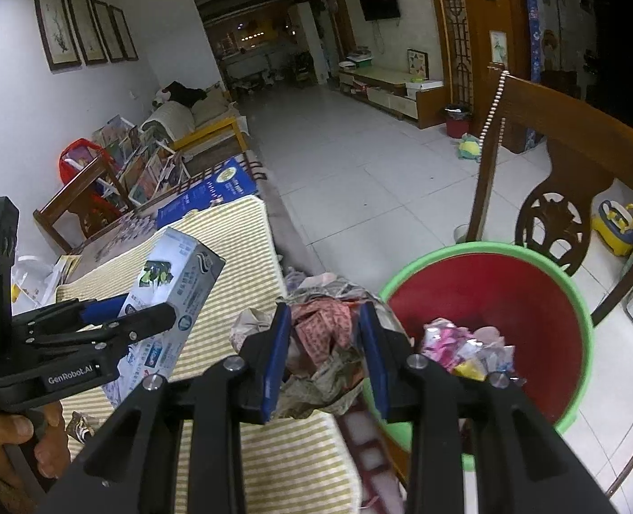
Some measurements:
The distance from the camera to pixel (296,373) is 118 millimeters.
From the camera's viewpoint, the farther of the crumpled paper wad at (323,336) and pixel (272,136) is pixel (272,136).
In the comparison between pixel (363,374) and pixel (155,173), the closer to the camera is pixel (363,374).
